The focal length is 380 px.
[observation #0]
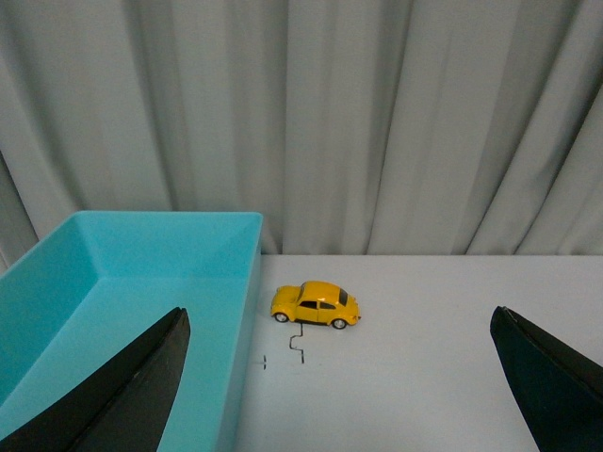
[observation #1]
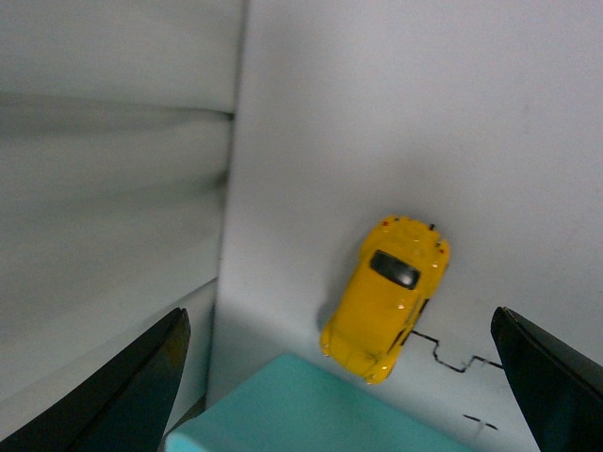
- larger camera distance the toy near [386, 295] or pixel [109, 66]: The toy near [386, 295].
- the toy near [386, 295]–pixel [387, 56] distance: 12.8 cm.
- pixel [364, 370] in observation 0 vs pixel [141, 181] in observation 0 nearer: Pixel [364, 370] in observation 0.
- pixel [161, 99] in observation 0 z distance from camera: 44.7 cm.
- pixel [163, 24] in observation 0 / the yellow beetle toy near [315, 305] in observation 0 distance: 35.1 cm.
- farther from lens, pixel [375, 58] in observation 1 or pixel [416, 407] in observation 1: Pixel [416, 407] in observation 1.
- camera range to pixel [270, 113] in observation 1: 23.8 cm.
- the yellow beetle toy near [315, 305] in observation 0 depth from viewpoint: 43.3 cm.
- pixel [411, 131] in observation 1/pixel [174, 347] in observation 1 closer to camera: Pixel [174, 347] in observation 1.
